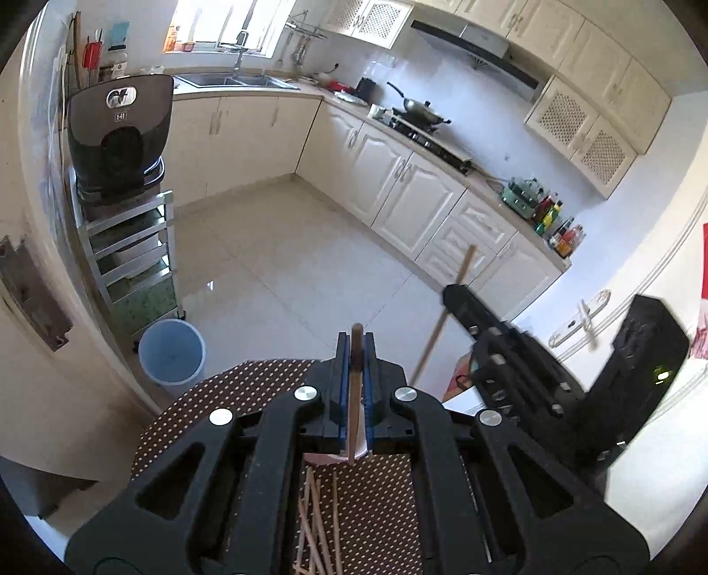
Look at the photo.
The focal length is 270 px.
Give a pixel on the dotted worktop, and its distance along the optical axis in feet. Format: JSON
Answer:
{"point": [248, 381], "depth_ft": 1.2}
